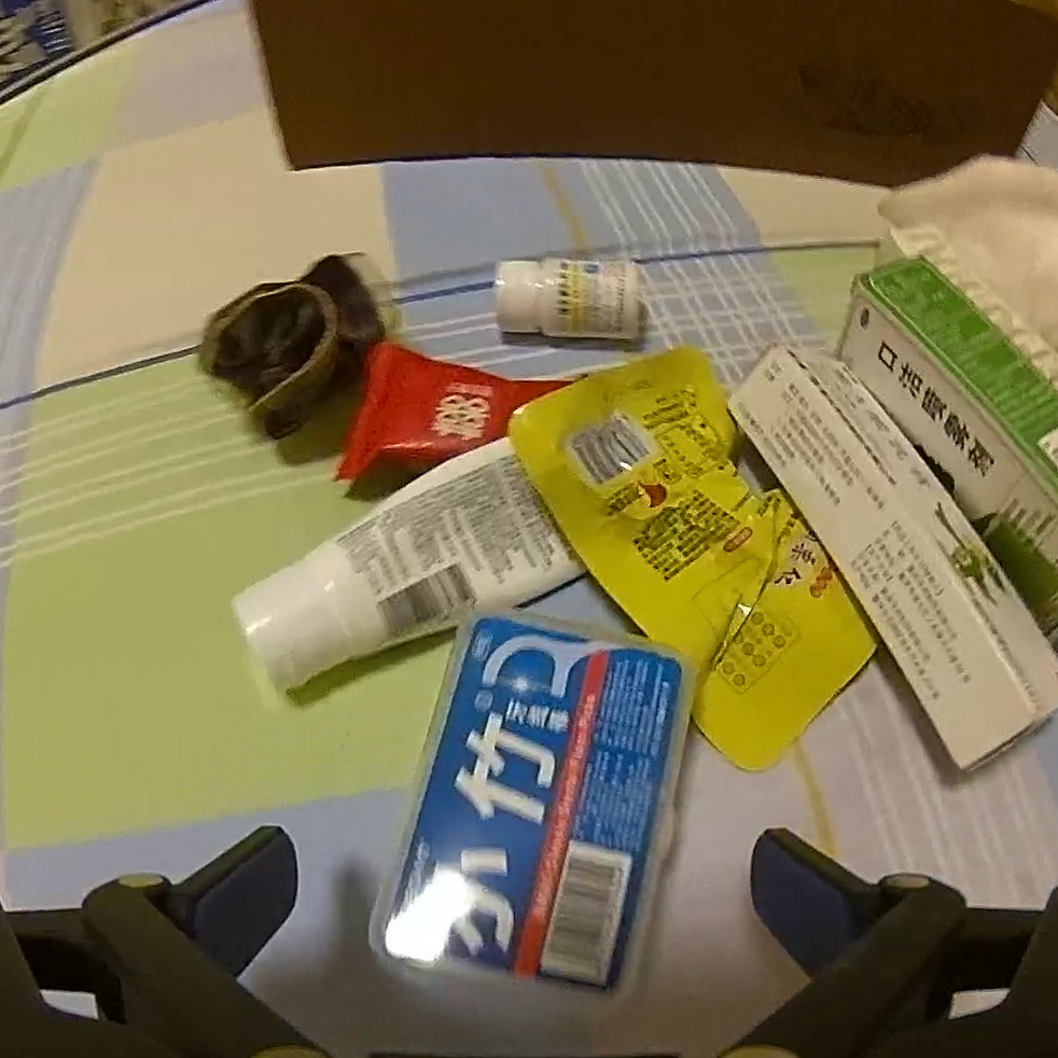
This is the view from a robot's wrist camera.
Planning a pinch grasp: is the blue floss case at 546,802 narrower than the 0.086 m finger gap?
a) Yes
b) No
a

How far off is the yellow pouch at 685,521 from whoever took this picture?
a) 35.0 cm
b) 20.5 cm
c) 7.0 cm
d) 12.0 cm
b

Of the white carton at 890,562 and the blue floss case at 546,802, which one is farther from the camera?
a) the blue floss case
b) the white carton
b

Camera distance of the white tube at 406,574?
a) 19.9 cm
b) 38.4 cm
a

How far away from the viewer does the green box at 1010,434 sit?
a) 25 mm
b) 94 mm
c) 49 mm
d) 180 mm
d

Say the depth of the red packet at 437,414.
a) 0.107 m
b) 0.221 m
b

